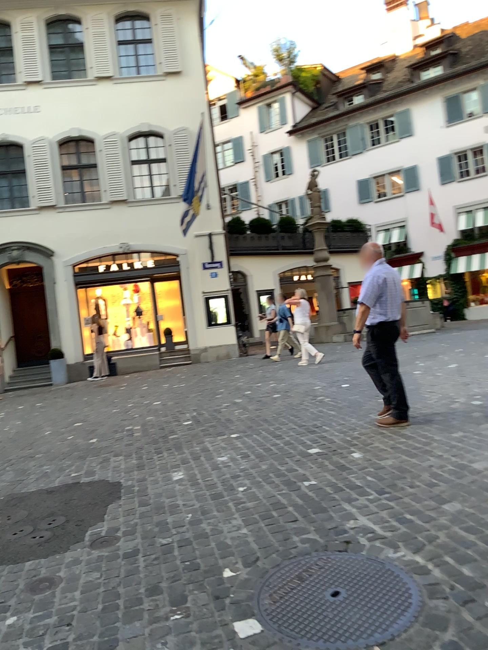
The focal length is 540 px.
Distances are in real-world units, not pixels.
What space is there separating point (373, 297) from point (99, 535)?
2.87 meters

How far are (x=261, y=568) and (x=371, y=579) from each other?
518 mm

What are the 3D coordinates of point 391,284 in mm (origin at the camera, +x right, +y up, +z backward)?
(1287, 291, -4668)

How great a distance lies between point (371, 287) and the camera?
183 inches

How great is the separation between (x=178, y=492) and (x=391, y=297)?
2415mm

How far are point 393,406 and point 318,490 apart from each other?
4.88 ft

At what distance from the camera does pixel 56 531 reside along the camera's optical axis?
3357 millimetres

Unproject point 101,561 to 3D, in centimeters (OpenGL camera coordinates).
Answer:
(-75, -130, -288)

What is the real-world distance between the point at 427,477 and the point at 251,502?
1.14 metres

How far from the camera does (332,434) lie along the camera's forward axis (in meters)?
4.75

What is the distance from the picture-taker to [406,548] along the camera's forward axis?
104 inches

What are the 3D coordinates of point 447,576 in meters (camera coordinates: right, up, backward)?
(0.90, -1.14, -2.37)

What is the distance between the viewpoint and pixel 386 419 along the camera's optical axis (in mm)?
4730

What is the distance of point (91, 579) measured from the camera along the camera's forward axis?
2.70m

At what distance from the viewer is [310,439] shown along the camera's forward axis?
4695 millimetres

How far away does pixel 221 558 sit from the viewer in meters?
2.73

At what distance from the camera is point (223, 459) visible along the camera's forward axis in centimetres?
440
